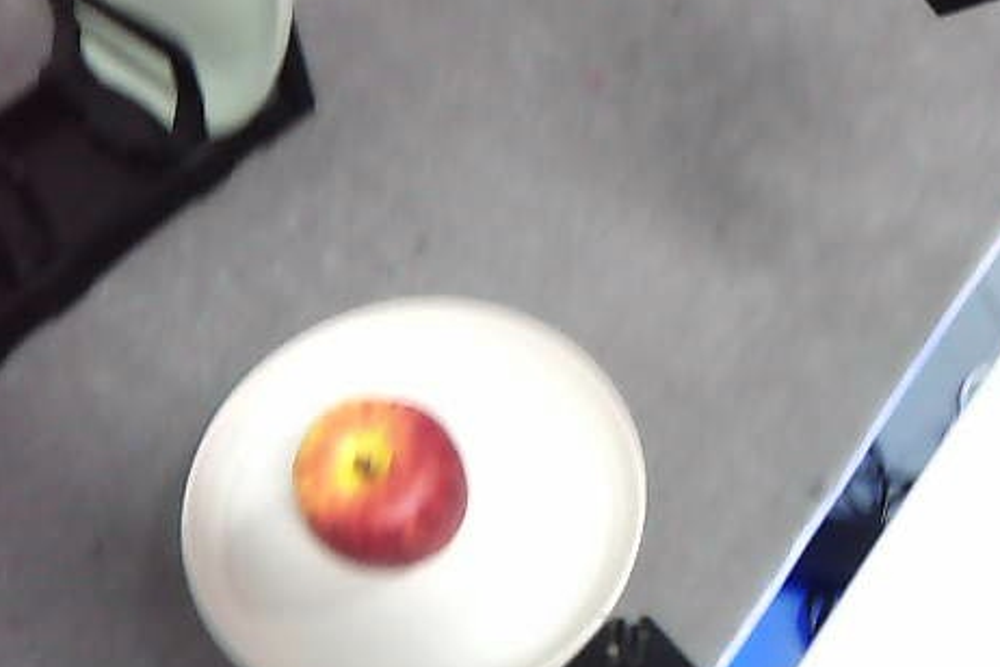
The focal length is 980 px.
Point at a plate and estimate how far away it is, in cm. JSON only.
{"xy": [436, 639], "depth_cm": 42.7}
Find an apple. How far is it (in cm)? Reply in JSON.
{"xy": [379, 477], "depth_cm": 40.3}
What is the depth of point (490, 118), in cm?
58.0
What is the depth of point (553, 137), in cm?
57.6
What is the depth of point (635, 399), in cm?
49.8
